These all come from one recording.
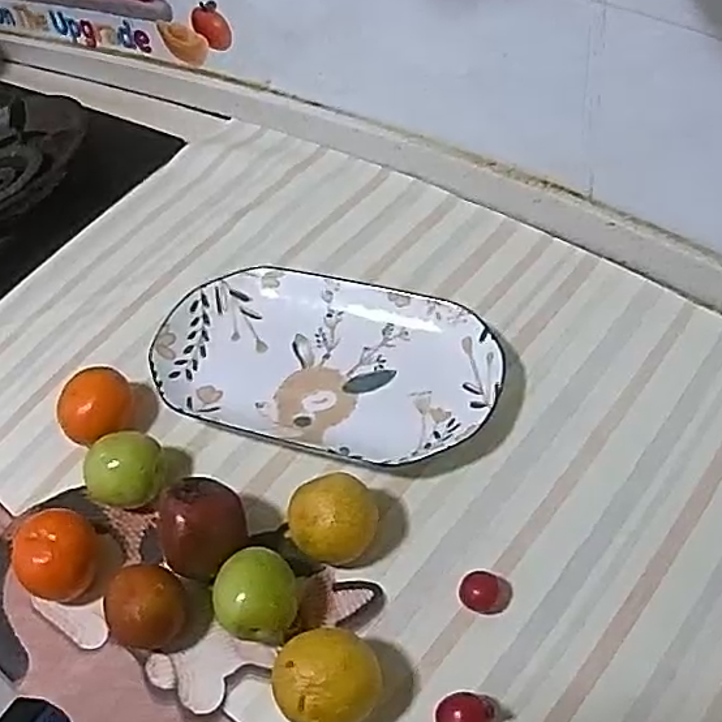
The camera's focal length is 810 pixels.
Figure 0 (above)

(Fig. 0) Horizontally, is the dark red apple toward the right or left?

left

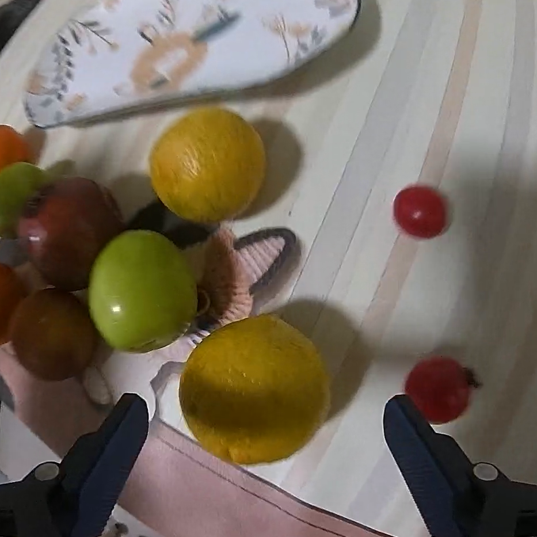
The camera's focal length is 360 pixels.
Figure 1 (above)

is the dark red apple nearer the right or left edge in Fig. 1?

left

